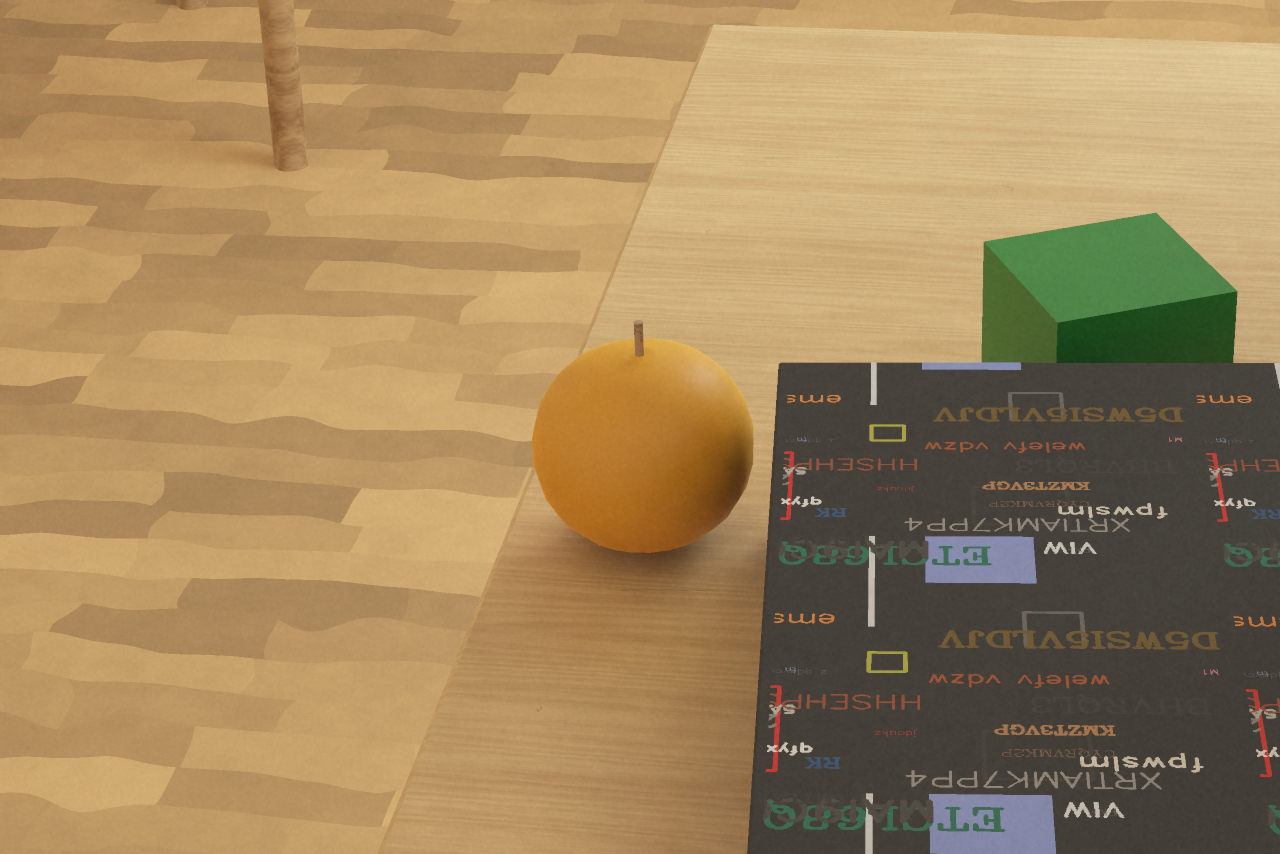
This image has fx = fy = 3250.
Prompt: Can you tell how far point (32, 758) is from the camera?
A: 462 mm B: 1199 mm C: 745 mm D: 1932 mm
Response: D: 1932 mm

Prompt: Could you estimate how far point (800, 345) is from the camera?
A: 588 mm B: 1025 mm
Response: B: 1025 mm

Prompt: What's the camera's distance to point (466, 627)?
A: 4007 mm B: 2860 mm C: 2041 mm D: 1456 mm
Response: C: 2041 mm

